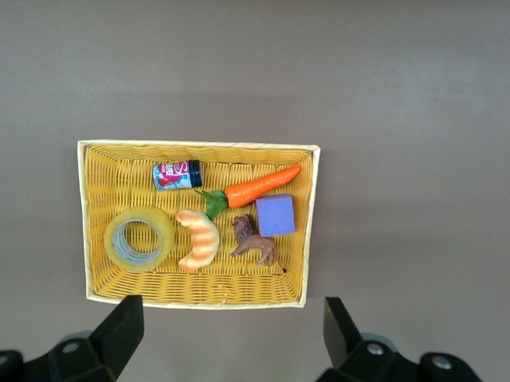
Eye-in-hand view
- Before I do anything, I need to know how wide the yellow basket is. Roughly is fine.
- 36 cm
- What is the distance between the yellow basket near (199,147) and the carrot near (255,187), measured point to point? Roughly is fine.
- 12 cm
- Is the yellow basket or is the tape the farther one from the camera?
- the tape
